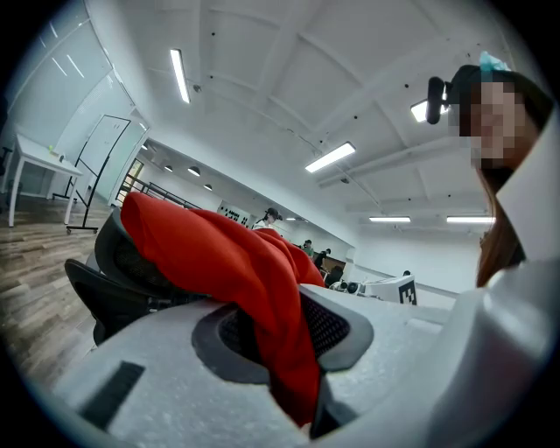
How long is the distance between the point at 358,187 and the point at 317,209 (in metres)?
1.53

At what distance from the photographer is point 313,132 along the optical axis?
2.69m

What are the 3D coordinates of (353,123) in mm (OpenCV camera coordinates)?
(1457, -1949, 2091)

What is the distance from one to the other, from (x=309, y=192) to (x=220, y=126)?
3.50 metres

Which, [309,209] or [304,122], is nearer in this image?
[304,122]

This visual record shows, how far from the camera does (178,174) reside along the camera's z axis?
5571 millimetres

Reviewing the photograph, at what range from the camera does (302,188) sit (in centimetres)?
425.6

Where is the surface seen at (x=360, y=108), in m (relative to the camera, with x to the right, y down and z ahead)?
(1.391, -1.958, 1.673)

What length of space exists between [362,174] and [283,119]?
2.40 metres

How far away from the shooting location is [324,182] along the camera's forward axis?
4.12 m

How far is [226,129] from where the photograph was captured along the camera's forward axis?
3287 mm

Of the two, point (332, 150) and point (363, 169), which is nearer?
point (332, 150)

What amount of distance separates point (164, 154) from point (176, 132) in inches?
124.50

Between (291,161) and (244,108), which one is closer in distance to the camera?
(244,108)

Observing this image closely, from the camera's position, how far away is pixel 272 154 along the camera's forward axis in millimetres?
3847

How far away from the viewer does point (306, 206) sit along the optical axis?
4.32 m

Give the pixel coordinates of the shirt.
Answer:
(219, 255)

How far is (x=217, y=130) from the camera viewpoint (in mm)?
3200
